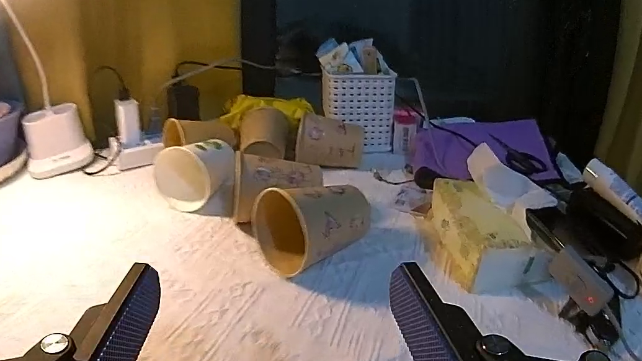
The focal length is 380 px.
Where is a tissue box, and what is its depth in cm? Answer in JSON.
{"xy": [484, 250], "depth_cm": 25.6}
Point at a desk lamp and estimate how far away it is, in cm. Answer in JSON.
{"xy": [54, 132], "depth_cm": 49.4}
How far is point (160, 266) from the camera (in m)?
0.317
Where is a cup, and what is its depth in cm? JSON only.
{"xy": [305, 224], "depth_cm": 27.2}
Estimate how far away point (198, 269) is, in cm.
31.7
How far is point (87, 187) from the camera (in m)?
0.451
